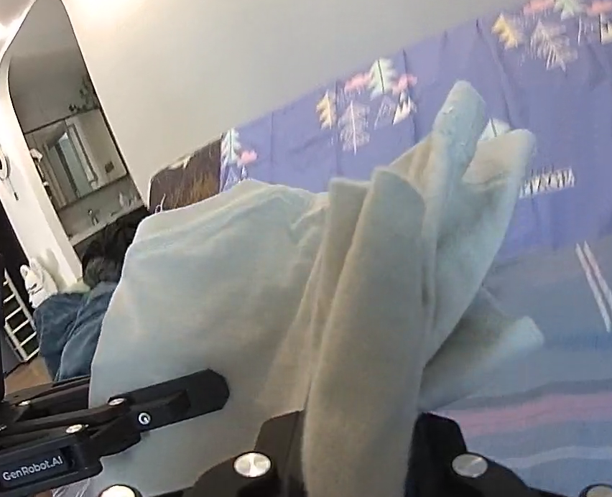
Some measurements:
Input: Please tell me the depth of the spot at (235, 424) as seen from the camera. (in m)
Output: About 0.15 m.
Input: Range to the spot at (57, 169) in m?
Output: About 3.70 m.
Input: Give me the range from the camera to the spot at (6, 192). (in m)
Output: About 3.15 m.
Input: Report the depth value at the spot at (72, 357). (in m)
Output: About 1.05 m.
